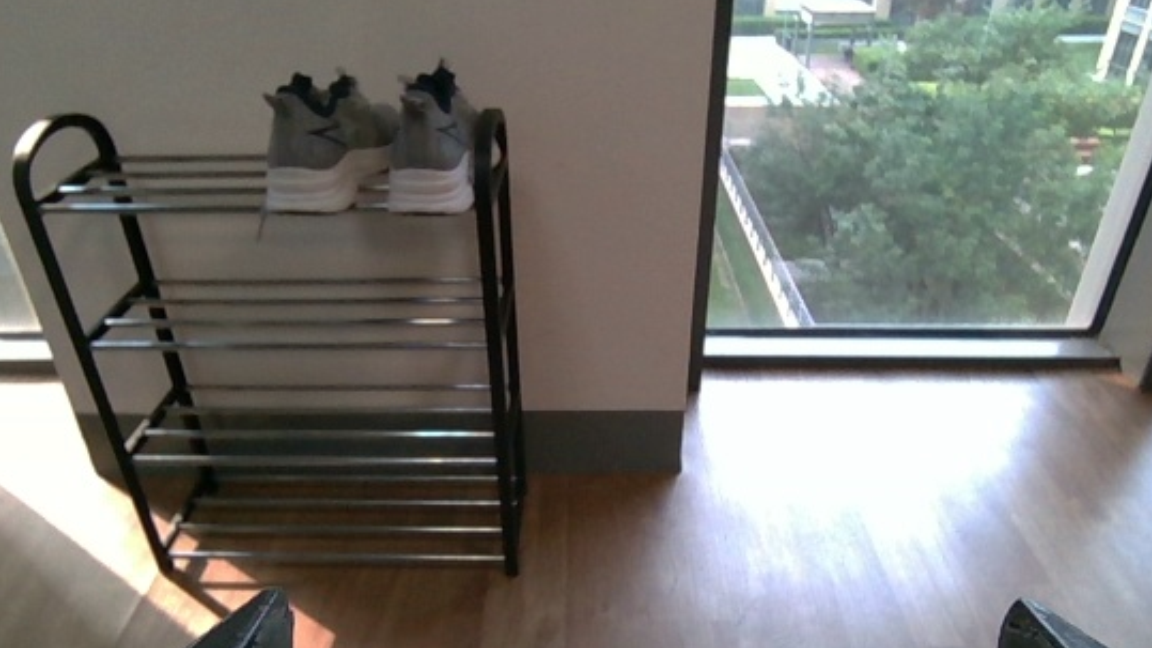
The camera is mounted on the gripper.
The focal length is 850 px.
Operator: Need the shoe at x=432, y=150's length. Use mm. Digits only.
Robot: 145
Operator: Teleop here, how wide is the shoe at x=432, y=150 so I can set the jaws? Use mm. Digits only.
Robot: 75
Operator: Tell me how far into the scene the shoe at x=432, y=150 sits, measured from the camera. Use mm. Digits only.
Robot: 854
